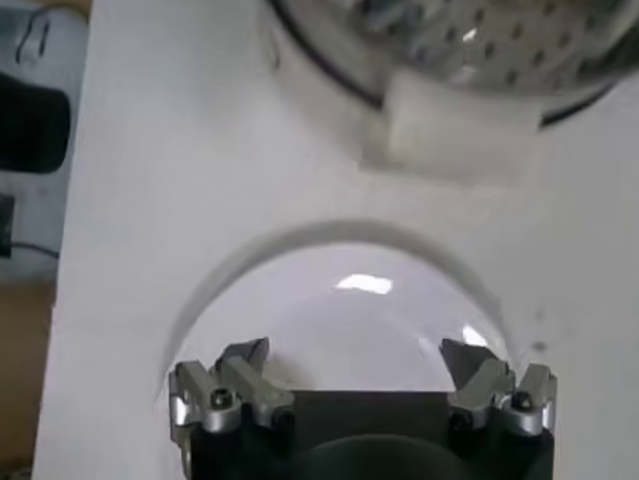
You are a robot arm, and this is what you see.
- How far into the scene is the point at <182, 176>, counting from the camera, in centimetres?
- Somewhere near 40.8 centimetres.
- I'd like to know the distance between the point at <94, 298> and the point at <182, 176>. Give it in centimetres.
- Close to 12.8 centimetres.
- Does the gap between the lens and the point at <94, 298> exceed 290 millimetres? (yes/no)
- Yes
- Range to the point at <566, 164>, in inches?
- Somewhere near 17.1 inches.
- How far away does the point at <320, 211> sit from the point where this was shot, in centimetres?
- That's 41.3 centimetres.
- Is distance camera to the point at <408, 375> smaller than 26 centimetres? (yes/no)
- No
